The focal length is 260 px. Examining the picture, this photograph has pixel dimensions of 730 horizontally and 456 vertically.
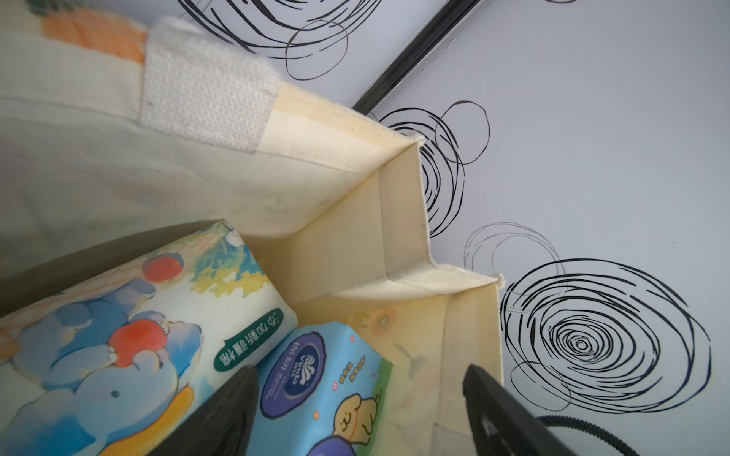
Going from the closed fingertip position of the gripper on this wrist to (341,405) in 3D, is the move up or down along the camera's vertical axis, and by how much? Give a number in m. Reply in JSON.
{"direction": "down", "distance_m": 0.035}

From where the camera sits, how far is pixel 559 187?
1.544 ft

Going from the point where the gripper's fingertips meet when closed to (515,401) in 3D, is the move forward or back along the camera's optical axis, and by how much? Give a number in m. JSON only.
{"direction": "back", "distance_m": 0.022}

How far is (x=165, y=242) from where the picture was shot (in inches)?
6.31

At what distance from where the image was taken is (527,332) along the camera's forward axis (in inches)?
22.73

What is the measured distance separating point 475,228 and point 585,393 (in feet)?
1.304

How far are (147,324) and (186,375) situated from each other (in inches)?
1.22

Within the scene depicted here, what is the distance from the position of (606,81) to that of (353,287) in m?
0.525

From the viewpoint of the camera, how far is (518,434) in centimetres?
6.4

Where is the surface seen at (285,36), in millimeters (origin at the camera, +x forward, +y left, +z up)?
(383, 116, 273)

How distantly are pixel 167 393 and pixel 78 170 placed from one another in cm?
9.9

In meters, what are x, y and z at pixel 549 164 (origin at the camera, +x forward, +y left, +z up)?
(0.472, -0.346, 0.115)

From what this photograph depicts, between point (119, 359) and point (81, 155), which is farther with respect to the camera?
point (119, 359)

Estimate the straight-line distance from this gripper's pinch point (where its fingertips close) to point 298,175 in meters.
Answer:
0.091

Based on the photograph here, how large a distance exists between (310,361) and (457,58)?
23.21 inches

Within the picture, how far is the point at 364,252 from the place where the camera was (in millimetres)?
149

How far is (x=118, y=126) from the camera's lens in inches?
3.20

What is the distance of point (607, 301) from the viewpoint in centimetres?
47.3

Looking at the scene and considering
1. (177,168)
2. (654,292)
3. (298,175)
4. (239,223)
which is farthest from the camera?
(654,292)

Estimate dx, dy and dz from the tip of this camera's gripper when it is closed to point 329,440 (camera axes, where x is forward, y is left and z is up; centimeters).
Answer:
(3.0, 1.6, -4.6)

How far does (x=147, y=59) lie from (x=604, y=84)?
1.900 ft

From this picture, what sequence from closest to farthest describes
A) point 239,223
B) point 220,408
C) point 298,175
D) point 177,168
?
1. point 220,408
2. point 177,168
3. point 298,175
4. point 239,223

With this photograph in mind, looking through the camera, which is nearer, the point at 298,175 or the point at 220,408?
the point at 220,408

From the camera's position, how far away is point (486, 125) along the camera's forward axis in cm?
51.8

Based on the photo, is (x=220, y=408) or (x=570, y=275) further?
(x=570, y=275)

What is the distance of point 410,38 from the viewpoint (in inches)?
20.60

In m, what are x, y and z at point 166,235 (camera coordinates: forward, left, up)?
(0.155, 0.120, -0.003)
